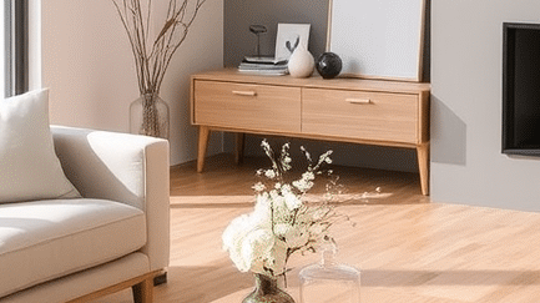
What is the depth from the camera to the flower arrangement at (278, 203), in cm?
338.9
